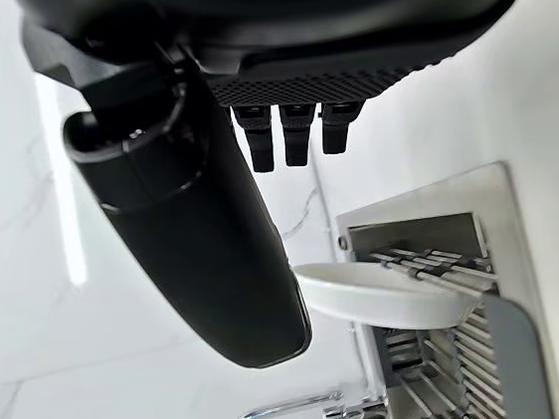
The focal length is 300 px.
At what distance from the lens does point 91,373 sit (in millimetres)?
560

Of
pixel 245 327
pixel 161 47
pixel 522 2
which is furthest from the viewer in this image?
pixel 522 2

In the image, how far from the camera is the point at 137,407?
0.555m

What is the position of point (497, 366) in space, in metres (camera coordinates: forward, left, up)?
(0.165, -0.119, -0.086)

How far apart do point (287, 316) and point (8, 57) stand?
846 mm

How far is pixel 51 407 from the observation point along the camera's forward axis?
55.3cm

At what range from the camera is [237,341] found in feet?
0.251

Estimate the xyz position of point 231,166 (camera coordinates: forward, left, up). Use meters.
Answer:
(0.060, 0.010, 0.009)

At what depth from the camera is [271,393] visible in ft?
1.909

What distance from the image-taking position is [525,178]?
135 mm

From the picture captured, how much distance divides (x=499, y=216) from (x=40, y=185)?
733mm

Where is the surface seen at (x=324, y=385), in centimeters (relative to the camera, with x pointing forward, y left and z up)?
(57.8, -8.7, -33.9)

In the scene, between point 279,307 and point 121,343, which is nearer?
point 279,307

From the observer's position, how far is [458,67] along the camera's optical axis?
16.3 centimetres

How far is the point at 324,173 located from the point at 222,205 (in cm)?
57.8

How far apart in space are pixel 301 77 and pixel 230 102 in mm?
26

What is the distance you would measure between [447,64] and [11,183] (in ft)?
2.483

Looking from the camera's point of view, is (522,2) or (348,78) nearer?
(348,78)

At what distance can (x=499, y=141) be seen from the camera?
14.6cm

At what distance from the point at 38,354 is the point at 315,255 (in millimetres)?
572

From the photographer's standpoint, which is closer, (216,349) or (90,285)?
(216,349)

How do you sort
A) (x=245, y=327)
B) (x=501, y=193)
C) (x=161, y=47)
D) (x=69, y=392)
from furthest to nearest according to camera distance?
(x=69, y=392) → (x=501, y=193) → (x=245, y=327) → (x=161, y=47)

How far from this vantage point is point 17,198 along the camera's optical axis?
584mm
